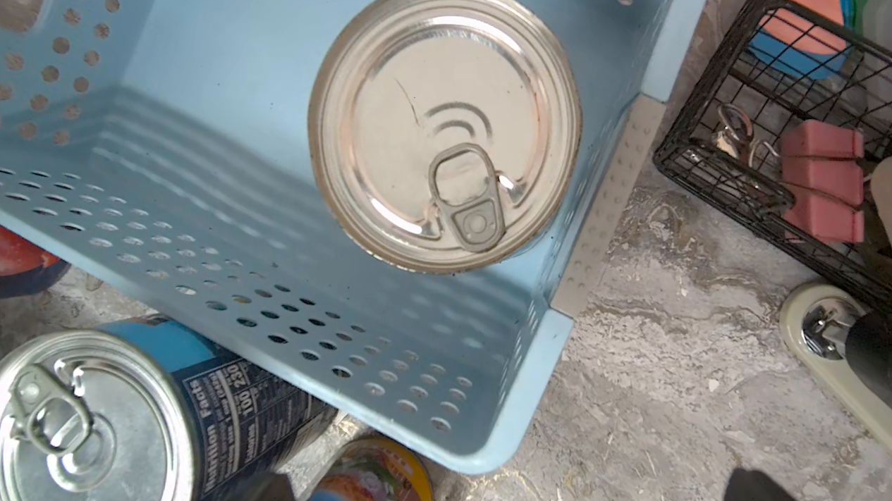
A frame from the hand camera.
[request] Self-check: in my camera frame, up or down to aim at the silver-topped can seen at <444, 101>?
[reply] up
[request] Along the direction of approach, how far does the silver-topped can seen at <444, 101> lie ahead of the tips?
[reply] 3.6 inches
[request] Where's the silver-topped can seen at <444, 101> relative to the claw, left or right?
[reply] left
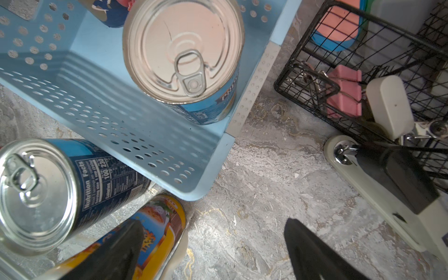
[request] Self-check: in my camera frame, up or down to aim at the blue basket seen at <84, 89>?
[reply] up
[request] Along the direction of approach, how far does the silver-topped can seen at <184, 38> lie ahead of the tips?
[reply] 2.6 inches
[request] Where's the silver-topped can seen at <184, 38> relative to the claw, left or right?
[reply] left
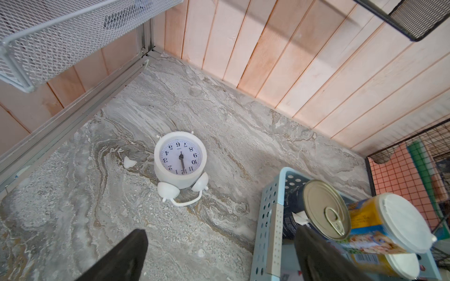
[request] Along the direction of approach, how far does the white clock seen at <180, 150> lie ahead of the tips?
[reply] 7.1 inches
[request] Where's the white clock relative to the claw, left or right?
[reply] left
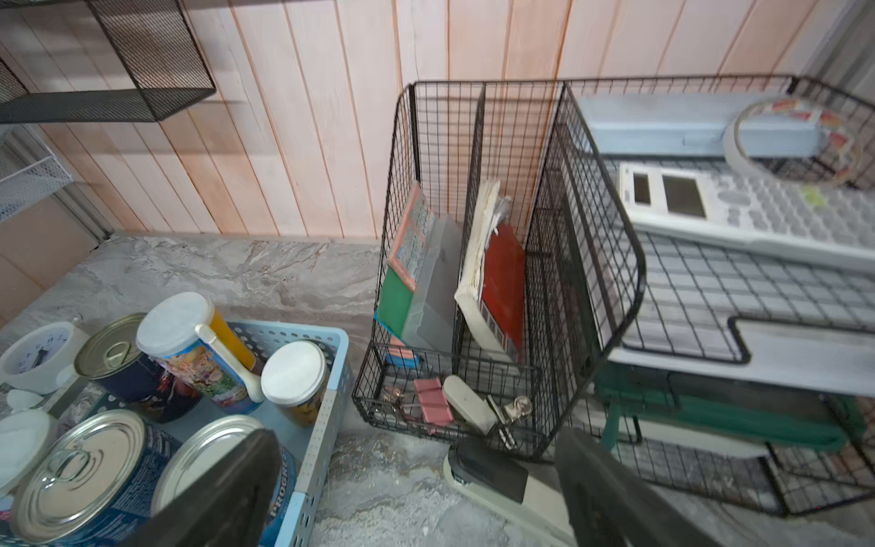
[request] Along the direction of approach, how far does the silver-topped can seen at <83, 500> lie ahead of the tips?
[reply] 2.7 inches
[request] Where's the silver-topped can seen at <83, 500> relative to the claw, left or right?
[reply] left
